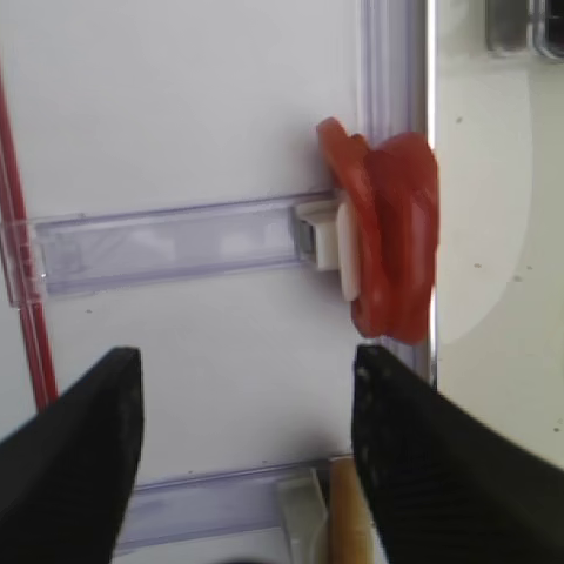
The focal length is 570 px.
| jaw tip to the red rod distance | 18.7cm |
